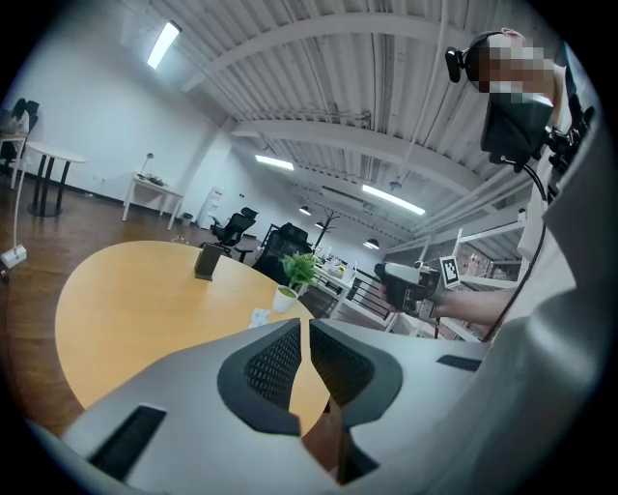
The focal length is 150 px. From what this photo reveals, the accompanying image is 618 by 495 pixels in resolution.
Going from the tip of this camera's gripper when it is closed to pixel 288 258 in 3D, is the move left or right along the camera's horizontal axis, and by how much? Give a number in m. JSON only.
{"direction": "left", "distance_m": 0.085}

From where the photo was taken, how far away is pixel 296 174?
14.635 feet

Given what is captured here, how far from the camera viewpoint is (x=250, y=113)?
2.525m

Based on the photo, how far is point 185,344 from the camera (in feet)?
0.861

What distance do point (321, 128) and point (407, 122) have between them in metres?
1.372

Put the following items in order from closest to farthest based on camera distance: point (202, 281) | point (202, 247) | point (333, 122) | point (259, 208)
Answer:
point (202, 281), point (333, 122), point (202, 247), point (259, 208)

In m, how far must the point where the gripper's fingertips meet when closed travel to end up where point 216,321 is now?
0.462

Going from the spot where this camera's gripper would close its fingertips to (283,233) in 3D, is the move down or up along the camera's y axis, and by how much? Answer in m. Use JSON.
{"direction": "up", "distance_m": 0.158}

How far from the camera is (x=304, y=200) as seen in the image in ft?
17.954

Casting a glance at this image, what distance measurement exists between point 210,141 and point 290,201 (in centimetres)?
335.8

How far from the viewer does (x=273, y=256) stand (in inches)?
61.13

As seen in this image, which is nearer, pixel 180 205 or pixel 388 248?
pixel 180 205

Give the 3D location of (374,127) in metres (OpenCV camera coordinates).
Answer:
(1.048, -1.753, 1.739)

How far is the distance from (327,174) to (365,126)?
2.320 m

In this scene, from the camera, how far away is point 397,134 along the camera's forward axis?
164.3 centimetres

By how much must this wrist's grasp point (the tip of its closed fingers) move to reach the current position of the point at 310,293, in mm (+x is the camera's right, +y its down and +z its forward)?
(122, 1148, 3234)

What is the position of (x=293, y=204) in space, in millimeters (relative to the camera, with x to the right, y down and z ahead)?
(-458, -1485, 5513)

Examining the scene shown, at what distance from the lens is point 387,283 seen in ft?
0.914

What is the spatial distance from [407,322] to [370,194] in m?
3.211

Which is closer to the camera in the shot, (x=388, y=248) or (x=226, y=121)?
(x=226, y=121)

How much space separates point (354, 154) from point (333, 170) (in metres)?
1.130

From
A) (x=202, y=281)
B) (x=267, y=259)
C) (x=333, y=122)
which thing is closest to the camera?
(x=202, y=281)

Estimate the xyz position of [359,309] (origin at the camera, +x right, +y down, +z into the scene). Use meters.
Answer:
(1.556, 1.908, 3.784)

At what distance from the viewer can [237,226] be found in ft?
8.189

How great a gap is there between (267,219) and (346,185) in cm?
322.2

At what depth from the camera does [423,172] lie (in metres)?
1.631

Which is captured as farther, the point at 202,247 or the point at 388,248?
the point at 388,248
